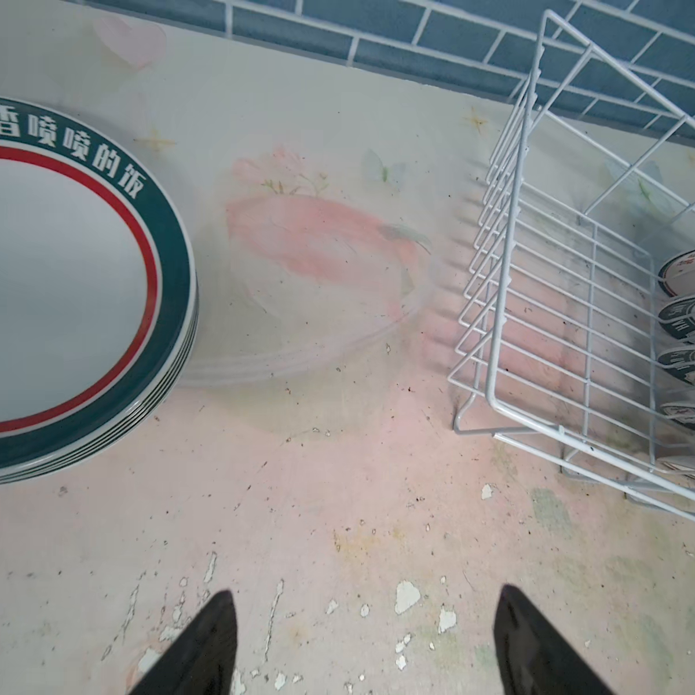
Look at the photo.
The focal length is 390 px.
**Question:** The stacked plates @ (4, 289) is on the left or the right of the end effector? Return JSON.
**Answer:** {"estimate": "left"}

**Question:** Teleop check — nudging the hand 31cm forward, would it still be short of the stacked plates @ (4, 289)? Return JSON.
**Answer:** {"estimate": false}

**Question:** What is the up/down distance the TCP must travel in the tool frame to align with the stacked plates @ (4, 289), in cm? Round it. Return JSON. Count up as positive.
**Answer:** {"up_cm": 3}

